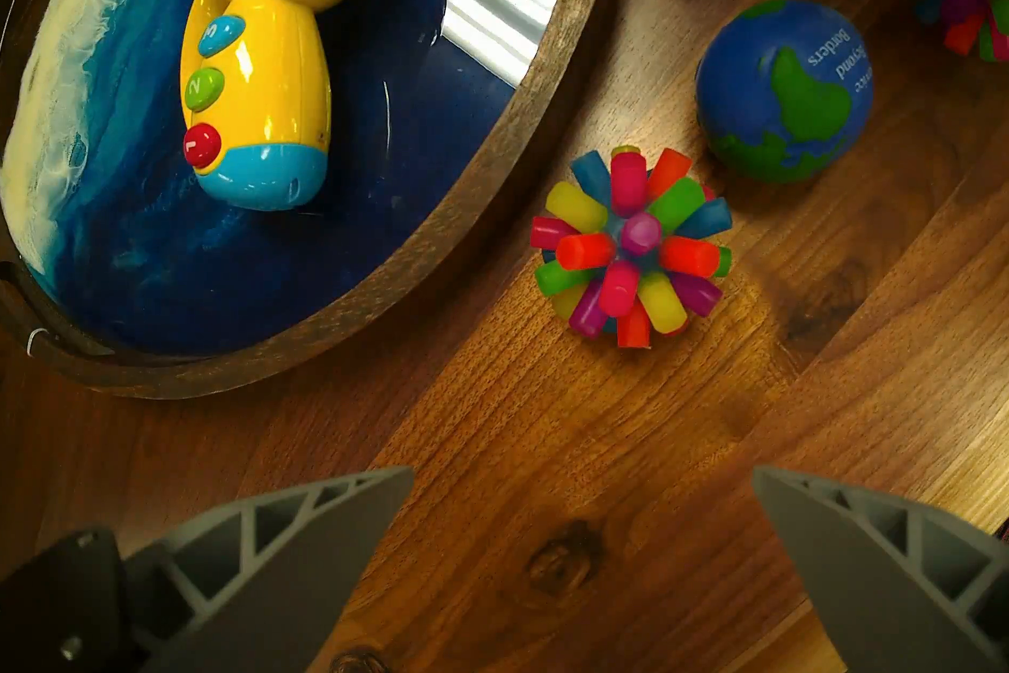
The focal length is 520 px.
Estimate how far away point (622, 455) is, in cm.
23.9
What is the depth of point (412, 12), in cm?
21.7
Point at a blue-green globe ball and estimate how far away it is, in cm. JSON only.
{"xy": [783, 79], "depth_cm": 15.8}
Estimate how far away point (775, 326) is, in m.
0.227
